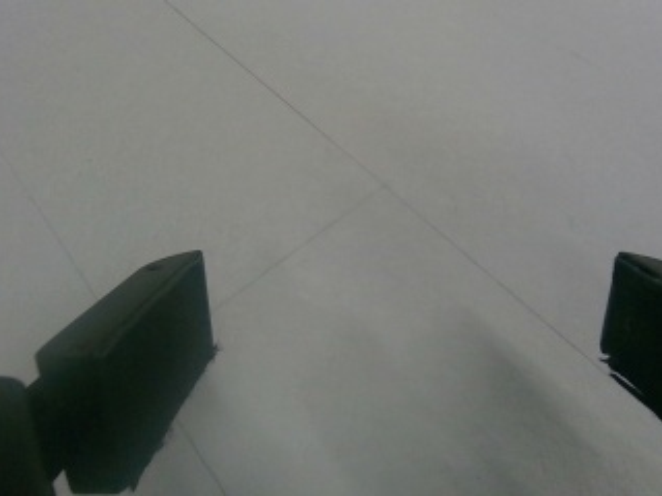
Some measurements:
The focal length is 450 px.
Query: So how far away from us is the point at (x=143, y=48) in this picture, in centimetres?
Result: Roughly 20.3 cm
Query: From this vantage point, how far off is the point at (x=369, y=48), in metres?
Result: Roughly 0.198 m
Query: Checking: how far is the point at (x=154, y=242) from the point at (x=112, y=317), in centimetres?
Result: Roughly 8.5 cm
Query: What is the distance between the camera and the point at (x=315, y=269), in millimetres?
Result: Roughly 144 mm
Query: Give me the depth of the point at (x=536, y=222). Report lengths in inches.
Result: Roughly 5.9 in
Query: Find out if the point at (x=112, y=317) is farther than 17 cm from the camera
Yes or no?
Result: No
